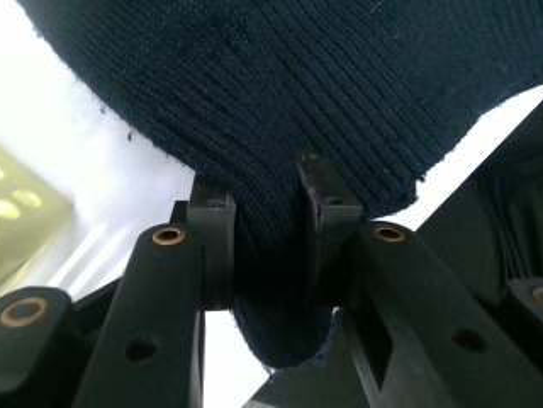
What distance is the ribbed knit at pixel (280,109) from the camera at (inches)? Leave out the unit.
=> 4.5
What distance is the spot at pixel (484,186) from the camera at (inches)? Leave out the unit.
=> 13.4
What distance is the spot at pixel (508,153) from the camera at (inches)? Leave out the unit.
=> 13.3
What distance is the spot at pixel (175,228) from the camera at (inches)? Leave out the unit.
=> 3.2
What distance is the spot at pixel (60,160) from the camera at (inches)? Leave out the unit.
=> 5.6
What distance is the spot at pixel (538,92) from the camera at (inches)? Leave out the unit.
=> 6.5
